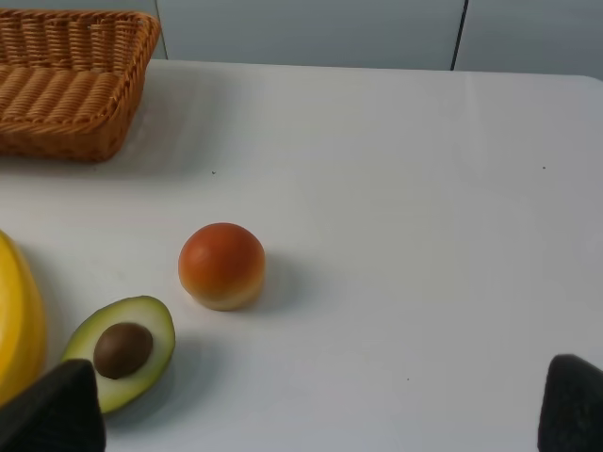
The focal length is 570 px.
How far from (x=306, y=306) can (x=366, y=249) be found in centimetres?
7.6

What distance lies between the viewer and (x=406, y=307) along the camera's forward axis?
1.428 ft

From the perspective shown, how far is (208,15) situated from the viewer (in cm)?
82.7

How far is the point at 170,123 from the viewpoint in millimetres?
590

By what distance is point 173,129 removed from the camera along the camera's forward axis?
58.4 cm

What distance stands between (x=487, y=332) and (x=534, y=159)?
212 millimetres

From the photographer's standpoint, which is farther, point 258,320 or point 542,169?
point 542,169

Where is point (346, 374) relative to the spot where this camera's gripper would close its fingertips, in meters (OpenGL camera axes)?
(0.028, -0.070, -0.279)

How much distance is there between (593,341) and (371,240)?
0.590ft

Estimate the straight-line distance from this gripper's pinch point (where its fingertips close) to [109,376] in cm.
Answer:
27.7

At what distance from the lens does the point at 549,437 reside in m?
0.113

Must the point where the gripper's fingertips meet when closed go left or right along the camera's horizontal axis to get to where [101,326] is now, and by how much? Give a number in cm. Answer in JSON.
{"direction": "left", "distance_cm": 13.7}

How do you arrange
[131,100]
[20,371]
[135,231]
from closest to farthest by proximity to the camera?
[20,371]
[135,231]
[131,100]

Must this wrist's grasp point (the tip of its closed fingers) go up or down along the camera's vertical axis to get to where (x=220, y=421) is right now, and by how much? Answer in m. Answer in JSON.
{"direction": "down", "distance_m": 0.096}

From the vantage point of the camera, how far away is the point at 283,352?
16.16 inches

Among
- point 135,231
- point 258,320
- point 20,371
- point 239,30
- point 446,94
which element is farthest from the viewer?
point 239,30

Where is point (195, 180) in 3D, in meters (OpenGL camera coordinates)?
(-0.097, 0.047, -0.533)

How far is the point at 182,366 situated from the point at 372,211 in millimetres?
212

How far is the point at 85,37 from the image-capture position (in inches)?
24.22

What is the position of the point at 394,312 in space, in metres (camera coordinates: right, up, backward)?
(0.072, -0.063, -0.433)

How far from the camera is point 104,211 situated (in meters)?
0.507

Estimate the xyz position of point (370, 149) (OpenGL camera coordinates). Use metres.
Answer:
(0.071, 0.080, -0.561)

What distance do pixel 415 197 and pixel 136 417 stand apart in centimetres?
29.7

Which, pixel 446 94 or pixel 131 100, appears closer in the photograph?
pixel 131 100

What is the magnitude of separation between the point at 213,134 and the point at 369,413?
1.070 ft

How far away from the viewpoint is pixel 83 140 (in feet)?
1.715

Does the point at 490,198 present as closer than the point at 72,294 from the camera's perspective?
No
